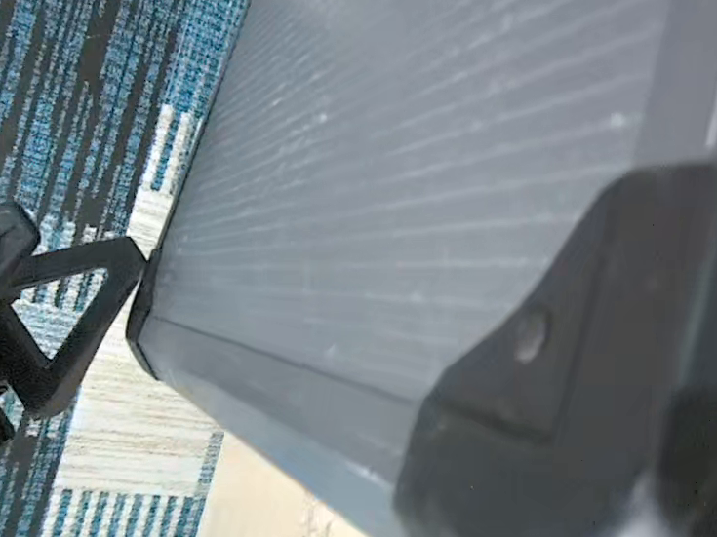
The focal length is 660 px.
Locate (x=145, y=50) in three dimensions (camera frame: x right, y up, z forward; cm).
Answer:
(-16.3, 16.9, 64.9)

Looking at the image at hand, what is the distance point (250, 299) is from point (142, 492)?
0.562 m

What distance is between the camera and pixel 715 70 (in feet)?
0.195

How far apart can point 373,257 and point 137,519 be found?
0.646 meters

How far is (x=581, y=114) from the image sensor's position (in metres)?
0.078

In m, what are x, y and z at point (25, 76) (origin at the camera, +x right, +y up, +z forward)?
(-0.238, 0.136, 0.626)

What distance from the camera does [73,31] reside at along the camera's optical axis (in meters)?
0.632

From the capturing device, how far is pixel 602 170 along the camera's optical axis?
71mm

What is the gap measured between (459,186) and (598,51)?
0.030 m

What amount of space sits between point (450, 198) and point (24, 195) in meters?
0.594

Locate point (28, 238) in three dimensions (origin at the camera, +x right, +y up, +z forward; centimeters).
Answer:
(-10.4, 0.8, 27.1)

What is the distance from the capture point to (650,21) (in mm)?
71

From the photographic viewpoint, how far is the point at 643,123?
0.067 m

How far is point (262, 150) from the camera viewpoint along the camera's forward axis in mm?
239

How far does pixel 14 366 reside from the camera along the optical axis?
33.5 cm

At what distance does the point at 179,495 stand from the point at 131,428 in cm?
7.8

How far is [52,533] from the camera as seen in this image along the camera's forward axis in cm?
67.6
